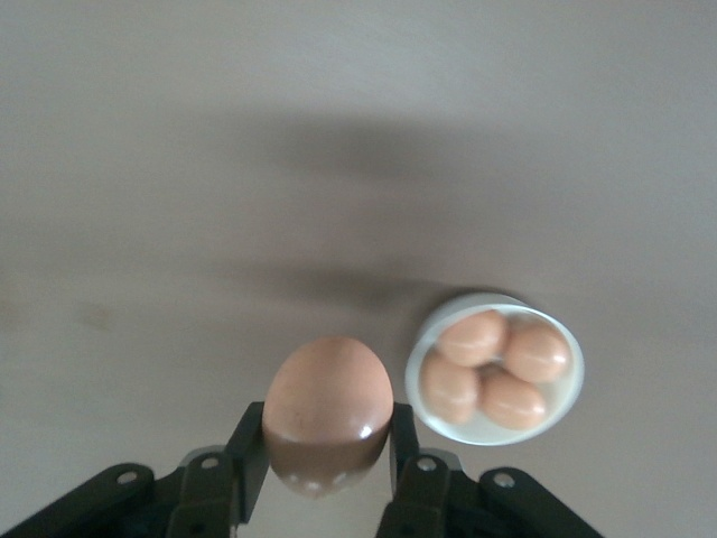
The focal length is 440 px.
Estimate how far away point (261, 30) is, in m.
0.269
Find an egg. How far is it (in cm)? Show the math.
Pixel: (328, 409)
Endpoints: (327, 337), (327, 493)
Span in pixels = 493 - 337 = 156 px
Actual span ≈ 5.1 cm
Depth = focal length × actual span / span in pixels = 440 × 5.1 / 156 = 14.4 cm
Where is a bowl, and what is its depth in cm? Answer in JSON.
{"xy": [566, 399], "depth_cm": 30.9}
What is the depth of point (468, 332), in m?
0.286
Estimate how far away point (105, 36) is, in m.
0.273
